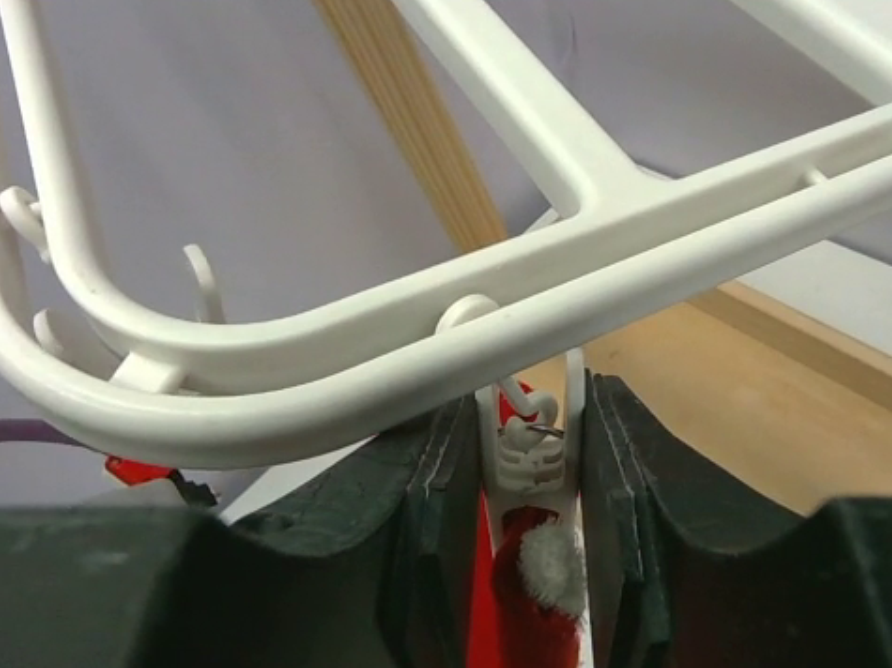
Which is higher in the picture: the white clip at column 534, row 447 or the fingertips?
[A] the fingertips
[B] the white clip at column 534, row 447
A
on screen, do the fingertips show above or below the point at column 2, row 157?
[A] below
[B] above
A
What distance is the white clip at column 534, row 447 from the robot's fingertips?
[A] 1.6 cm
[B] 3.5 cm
B
